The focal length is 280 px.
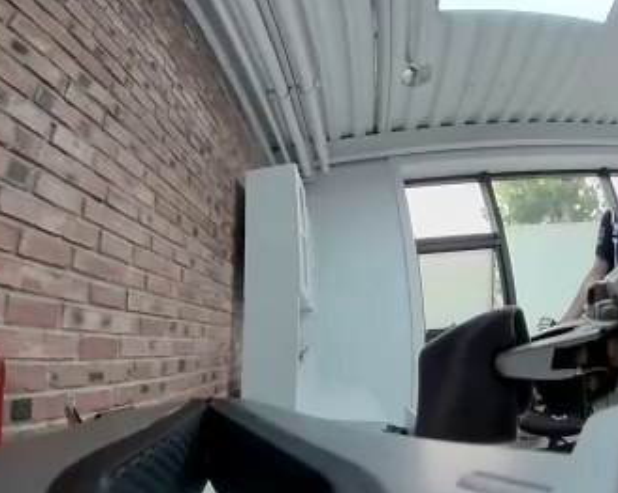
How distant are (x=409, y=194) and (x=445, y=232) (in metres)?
0.531

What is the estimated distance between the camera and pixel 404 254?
2646 millimetres

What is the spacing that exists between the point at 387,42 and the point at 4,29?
2.223 meters

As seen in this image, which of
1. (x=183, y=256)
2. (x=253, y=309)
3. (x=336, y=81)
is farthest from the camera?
(x=336, y=81)

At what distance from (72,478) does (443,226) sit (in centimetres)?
332.7

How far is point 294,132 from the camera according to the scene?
2127 mm

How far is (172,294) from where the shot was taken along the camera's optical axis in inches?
30.78

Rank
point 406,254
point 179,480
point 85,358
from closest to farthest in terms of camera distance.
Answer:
1. point 179,480
2. point 85,358
3. point 406,254

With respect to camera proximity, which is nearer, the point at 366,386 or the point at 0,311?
the point at 0,311

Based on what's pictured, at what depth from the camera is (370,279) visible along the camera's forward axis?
2.581m

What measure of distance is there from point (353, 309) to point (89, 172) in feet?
7.557

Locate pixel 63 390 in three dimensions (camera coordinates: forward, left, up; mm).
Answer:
(356, 438, -278)

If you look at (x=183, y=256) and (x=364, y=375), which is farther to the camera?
(x=364, y=375)

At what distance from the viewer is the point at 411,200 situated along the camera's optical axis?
123.19 inches

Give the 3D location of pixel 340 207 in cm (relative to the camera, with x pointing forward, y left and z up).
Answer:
(279.2, -29.9, 36.4)

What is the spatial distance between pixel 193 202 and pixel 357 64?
1.859 m

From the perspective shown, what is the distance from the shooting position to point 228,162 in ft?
4.612

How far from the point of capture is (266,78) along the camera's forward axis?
5.542ft

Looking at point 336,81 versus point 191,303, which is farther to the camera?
point 336,81

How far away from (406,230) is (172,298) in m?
2.352

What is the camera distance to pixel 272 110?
1.926 metres

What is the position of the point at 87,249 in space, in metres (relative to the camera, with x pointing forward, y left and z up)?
(0.466, 0.450, -0.001)

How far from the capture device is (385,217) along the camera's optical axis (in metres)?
2.758
